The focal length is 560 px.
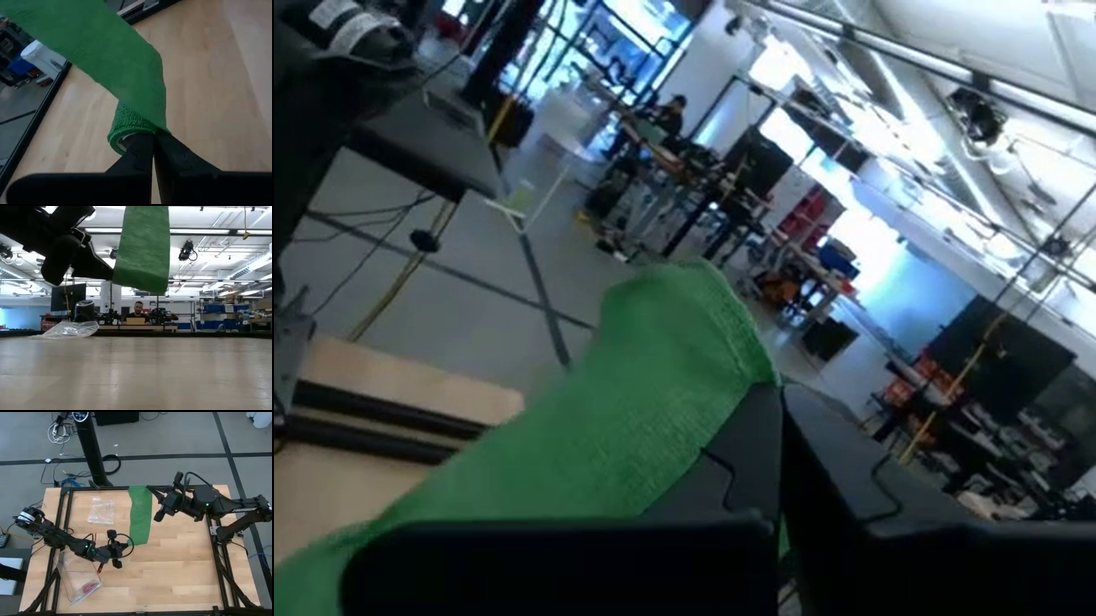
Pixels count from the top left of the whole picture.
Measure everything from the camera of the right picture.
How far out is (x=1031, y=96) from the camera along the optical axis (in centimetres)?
330.6

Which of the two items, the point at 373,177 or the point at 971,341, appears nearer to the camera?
the point at 971,341

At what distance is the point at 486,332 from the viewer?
2631 mm

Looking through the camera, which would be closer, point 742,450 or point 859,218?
point 742,450

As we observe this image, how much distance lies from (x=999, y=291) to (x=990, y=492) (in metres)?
2.692

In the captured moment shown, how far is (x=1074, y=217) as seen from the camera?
4.259 metres

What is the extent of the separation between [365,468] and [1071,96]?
4.321 m

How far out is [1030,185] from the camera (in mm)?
4448

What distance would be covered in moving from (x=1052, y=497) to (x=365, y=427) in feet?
8.289

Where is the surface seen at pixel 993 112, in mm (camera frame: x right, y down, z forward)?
(2415, -1532, 4157)

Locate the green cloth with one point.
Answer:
[600,435]

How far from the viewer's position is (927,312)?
4.690 metres

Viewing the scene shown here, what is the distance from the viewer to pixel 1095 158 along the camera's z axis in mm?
3749

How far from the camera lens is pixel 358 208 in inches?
109.28

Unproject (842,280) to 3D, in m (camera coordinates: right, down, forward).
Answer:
(1.403, -0.235, 4.874)

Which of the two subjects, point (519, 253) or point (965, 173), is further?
point (965, 173)

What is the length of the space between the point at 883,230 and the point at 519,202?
3.048m

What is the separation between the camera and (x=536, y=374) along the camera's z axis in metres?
2.634
